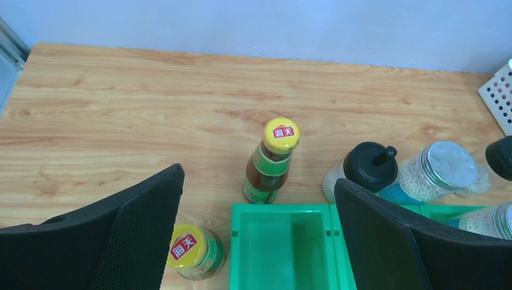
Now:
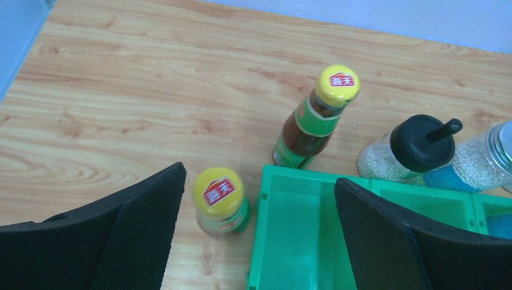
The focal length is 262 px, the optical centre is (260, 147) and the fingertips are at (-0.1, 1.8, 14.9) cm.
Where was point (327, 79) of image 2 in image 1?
[271, 131]
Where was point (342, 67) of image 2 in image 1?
[283, 120]
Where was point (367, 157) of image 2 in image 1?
[329, 181]
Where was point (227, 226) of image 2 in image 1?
[199, 271]
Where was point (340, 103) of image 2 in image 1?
[284, 150]
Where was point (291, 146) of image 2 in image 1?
[255, 184]
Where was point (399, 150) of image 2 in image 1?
[352, 176]
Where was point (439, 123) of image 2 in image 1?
[382, 148]
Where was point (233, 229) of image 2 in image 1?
[206, 271]
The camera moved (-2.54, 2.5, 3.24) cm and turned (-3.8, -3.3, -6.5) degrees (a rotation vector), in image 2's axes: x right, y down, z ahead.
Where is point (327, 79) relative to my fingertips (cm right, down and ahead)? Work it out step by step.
Match in image 1: (271, 131)
Lens distortion: small
Without the rotation = (271, 131) rotated by (3.8, 3.3, 6.5) degrees = (289, 116)
Shift in x = 289 − 327 = -38 px
Pixels from centre = 289 − 260 = 29 px
Depth = (focal length × move right − pixels from centre × move ahead) / shift = (262 × (-2.54) − 29 × 3.24) / (-38) = (-665.48 − 93.96) / (-38) = -759.44 / (-38) = 20.0 cm
Right of the camera = (x − centre x) × depth / focal length = (327 − 260) × 20.0 / 262 = 5.1 cm
Down from the camera = (y − centre y) × depth / focal length = (79 − 147) × 20.0 / 262 = -5.2 cm
Offset = (right, down, depth) − fingertips = (5.1, -5.2, 20.0) − (-0.1, 1.8, 14.9) = (5.2, -7.0, 5.1) cm
If I closed now, would that point be between the fingertips? no
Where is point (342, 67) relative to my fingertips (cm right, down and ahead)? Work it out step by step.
Match in image 1: (283, 120)
Lens distortion: small
Without the rotation = (283, 120) rotated by (3.8, 3.3, 6.5) degrees = (303, 106)
Shift in x = 303 − 342 = -39 px
Pixels from centre = 303 − 260 = 43 px
Depth = (focal length × move right − pixels from centre × move ahead) / shift = (262 × (-2.54) − 43 × 3.24) / (-39) = (-665.48 − 139.32) / (-39) = -804.8 / (-39) = 20.6 cm
Right of the camera = (x − centre x) × depth / focal length = (342 − 260) × 20.6 / 262 = 6.4 cm
Down from the camera = (y − centre y) × depth / focal length = (67 − 147) × 20.6 / 262 = -6.3 cm
Offset = (right, down, depth) − fingertips = (6.4, -6.3, 20.6) − (-0.1, 1.8, 14.9) = (6.5, -8.1, 5.7) cm
If I closed now, would that point be between the fingertips? no
